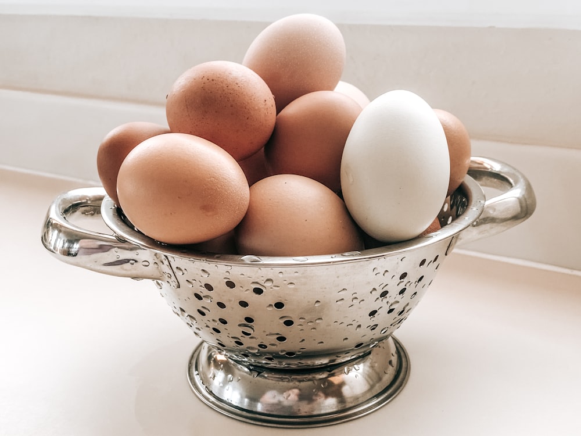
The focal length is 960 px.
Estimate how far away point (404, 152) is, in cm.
38.0
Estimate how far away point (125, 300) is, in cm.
52.9
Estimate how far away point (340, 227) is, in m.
0.389
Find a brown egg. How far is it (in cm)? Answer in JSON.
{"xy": [182, 189], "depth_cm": 36.7}
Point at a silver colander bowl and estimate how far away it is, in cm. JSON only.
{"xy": [293, 304], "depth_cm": 37.5}
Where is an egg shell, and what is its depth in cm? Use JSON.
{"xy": [395, 167], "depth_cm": 37.9}
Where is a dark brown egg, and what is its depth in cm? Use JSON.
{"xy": [222, 107], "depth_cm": 40.1}
